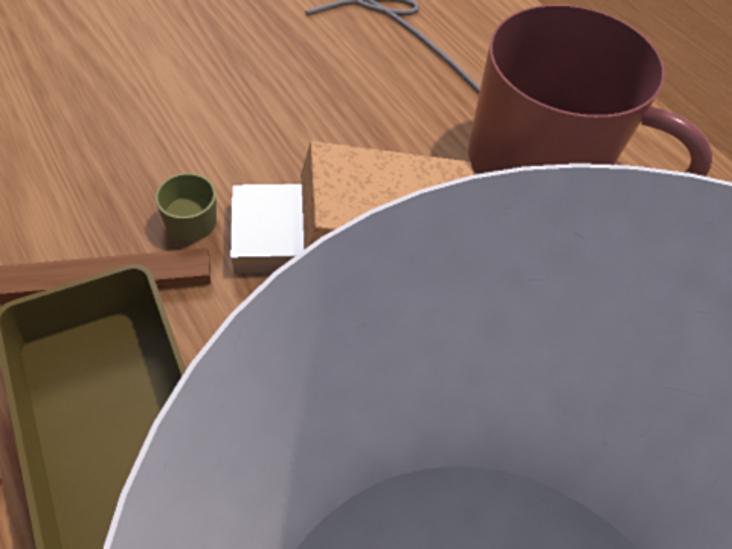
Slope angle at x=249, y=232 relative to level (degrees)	0
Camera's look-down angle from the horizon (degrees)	55
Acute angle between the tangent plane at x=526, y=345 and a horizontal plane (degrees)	86
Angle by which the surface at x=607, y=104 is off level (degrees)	87
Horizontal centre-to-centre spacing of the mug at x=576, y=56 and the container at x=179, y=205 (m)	0.21
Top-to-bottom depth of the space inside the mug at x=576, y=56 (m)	0.07
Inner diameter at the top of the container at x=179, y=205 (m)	0.03
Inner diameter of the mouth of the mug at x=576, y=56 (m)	0.09
